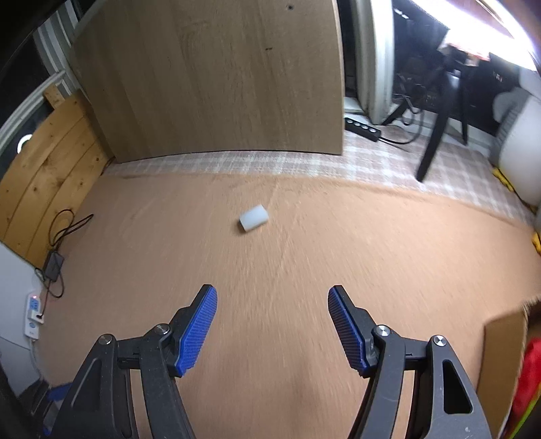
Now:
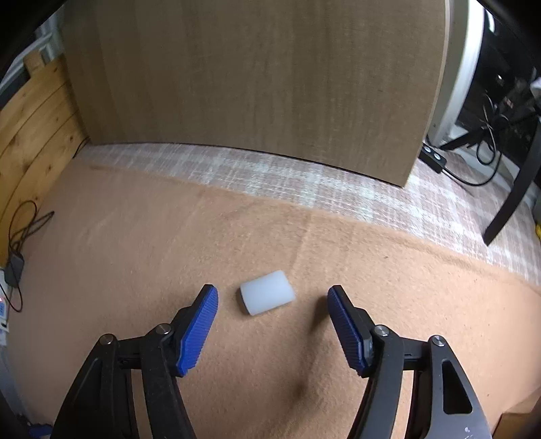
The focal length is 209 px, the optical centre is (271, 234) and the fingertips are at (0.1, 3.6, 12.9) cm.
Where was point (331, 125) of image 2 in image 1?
[286, 126]
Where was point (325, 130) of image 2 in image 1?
[283, 129]
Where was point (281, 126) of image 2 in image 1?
[257, 131]
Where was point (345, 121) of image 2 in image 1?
[292, 121]
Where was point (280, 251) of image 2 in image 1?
[260, 198]
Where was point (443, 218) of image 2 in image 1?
[374, 168]
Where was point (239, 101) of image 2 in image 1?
[230, 119]
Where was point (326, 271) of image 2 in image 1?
[287, 204]
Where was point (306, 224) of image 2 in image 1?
[275, 183]
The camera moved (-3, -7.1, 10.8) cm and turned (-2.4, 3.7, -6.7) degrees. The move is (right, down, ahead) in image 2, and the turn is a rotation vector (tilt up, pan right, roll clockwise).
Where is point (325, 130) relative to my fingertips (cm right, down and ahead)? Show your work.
Same point in image 1: (283, 129)
Lens distortion: large, but it has little effect on this depth
Corrected for the turn = (283, 129) rotated by (2.4, -3.7, 6.7) degrees = (283, 120)
Parallax in x = 283 - 325 = -42 px
Pixels from centre = 283 - 271 = 12 px
Depth = (focal length · move right - pixels from centre · move ahead) / parallax = (209 · (-3) - 12 · 10.8) / (-42) = (-627 - 129.6) / (-42) = -756.6 / (-42) = 18.0 cm
Right of the camera ≈ 5.2 cm
Down from the camera ≈ -10.1 cm
From the fingertips = (right, down, depth) - fingertips = (5.2, -10.1, 18.0) - (0.1, 3.6, 12.9) = (5.1, -13.7, 5.1) cm
Would closing now pinch that exact spot? no
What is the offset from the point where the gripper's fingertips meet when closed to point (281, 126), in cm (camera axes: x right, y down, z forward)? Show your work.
Same point in image 1: (257, 131)
Lens distortion: large, but it has little effect on this depth
Corrected for the turn = (257, 131) rotated by (2.4, -3.7, 6.7) degrees = (256, 118)
Parallax in x = 256 - 281 = -25 px
Pixels from centre = 256 - 271 = -15 px
Depth = (focal length · move right - pixels from centre · move ahead) / parallax = (209 · (-3) - (-15) · 10.8) / (-25) = (-627 - (-162)) / (-25) = -465 / (-25) = 18.6 cm
Right of the camera ≈ 0.9 cm
Down from the camera ≈ -10.7 cm
From the fingertips = (right, down, depth) - fingertips = (0.9, -10.7, 18.6) - (0.1, 3.6, 12.9) = (0.8, -14.3, 5.7) cm
Would closing now pinch that exact spot? no
